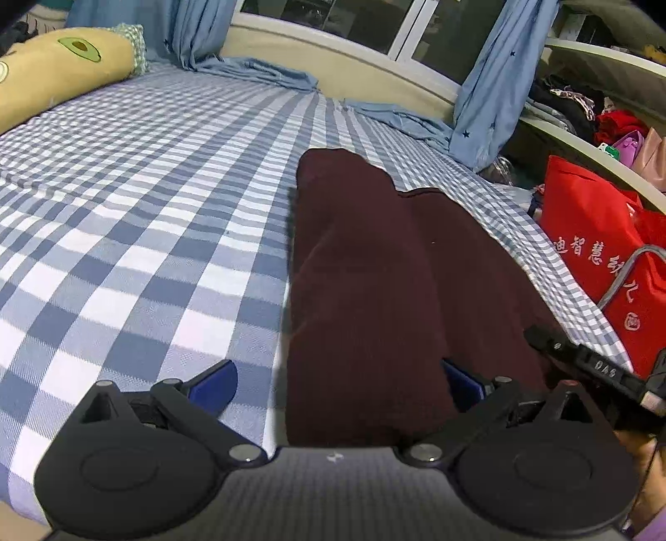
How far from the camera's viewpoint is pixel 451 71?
123.3 cm

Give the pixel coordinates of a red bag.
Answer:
[604,250]

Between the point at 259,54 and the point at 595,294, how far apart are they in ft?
5.021

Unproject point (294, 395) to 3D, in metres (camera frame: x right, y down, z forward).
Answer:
(-0.019, 0.049, 0.135)

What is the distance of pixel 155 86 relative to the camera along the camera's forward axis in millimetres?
587

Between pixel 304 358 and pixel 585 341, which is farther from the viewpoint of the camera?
pixel 585 341

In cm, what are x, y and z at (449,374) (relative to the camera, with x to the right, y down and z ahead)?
(5.1, 3.8, 12.8)

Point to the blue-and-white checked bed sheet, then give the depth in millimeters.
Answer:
[146, 200], 244 millimeters

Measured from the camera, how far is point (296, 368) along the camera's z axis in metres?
0.141

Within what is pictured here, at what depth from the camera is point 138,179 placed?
26.3cm

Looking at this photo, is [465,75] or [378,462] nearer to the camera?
[378,462]

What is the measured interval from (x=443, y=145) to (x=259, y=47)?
36.82 inches

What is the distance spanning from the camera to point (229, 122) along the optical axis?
19.32 inches

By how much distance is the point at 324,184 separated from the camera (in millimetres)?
258

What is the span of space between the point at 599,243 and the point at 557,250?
0.140 meters

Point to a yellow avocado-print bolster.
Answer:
(54, 71)

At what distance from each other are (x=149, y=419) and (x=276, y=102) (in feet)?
2.967

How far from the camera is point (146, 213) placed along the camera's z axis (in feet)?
0.755

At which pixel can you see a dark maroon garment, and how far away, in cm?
(375, 266), 18.5 cm

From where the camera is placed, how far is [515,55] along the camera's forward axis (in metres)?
0.915

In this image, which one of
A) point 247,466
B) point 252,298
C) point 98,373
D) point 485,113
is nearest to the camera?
point 247,466
